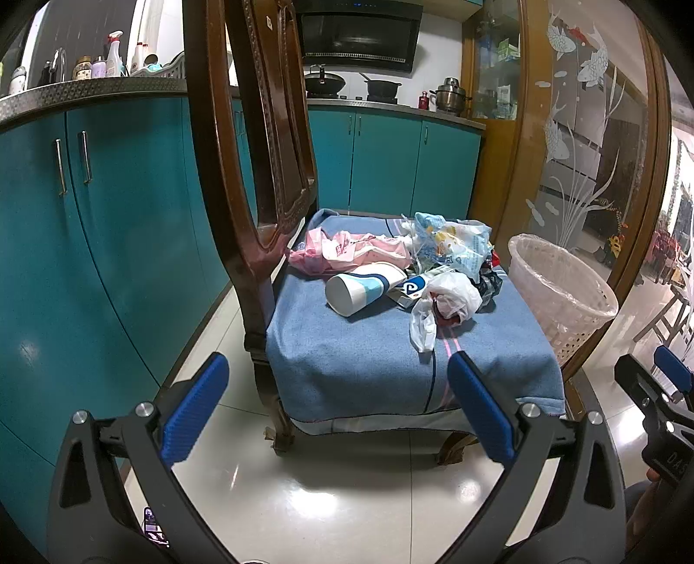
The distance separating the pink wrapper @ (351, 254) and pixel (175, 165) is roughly 547 mm.
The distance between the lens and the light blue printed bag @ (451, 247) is 337 mm.
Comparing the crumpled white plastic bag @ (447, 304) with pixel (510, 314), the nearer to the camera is the crumpled white plastic bag @ (447, 304).
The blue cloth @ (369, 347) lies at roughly 294 mm from the camera.
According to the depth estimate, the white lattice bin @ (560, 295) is 306 mm from the camera.
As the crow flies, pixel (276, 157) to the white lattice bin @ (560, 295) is 470 mm.
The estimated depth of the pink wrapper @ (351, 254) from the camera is 374 mm.
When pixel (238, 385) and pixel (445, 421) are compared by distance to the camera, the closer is pixel (445, 421).
